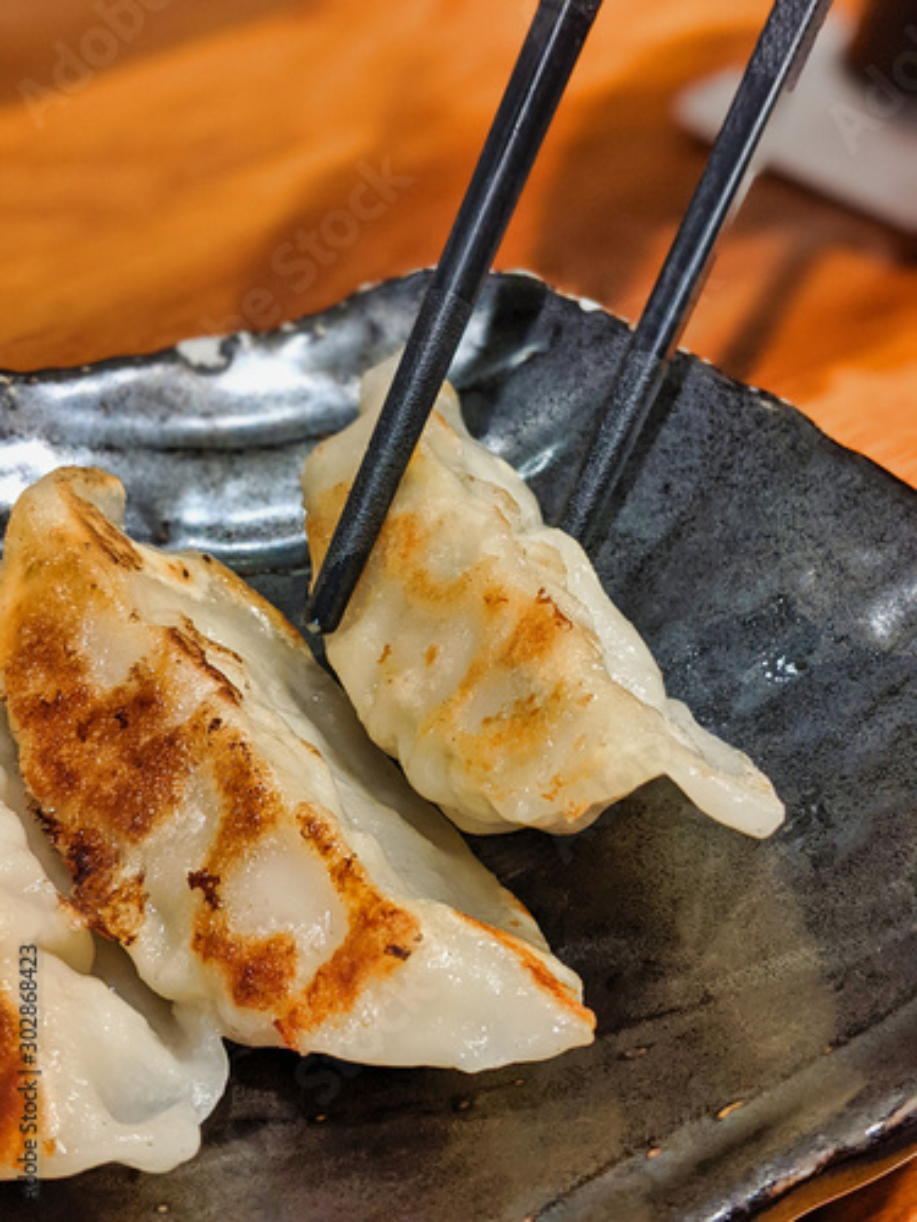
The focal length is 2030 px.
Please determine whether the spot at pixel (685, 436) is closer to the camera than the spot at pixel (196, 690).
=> no
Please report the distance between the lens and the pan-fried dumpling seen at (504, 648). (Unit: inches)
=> 10.2
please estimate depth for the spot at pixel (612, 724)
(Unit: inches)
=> 9.9
